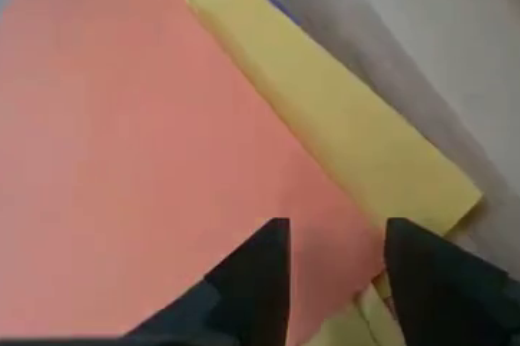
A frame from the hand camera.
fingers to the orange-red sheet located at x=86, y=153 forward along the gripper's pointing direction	5.8 centimetres.
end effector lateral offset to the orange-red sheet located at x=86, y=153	Left by 8.6 centimetres.
